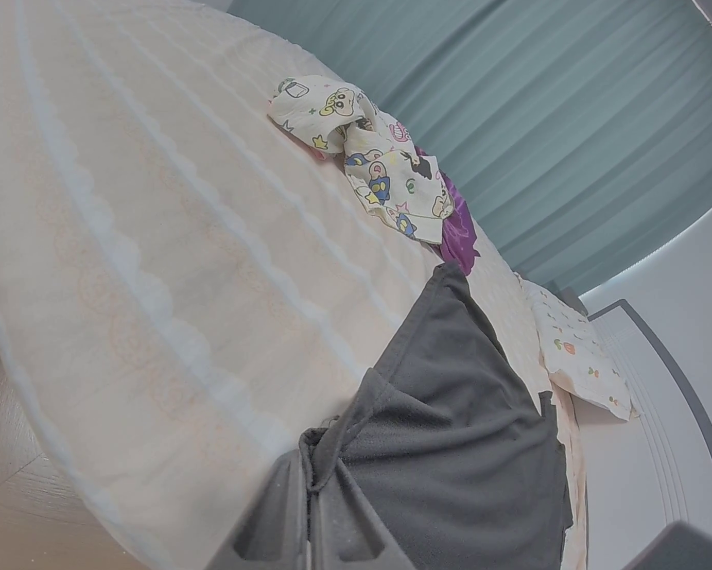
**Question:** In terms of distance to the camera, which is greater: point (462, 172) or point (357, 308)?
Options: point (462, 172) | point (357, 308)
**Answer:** point (462, 172)

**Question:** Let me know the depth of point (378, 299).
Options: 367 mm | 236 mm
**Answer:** 236 mm

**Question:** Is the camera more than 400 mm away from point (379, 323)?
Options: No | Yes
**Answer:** No

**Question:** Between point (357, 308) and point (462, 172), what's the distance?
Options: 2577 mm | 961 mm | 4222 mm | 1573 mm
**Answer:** 1573 mm

